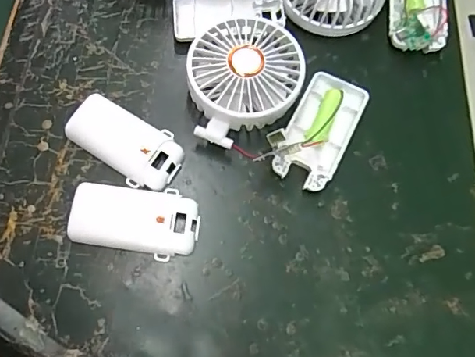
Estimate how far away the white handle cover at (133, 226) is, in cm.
32.5
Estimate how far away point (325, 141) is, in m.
0.34
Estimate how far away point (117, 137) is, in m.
0.34
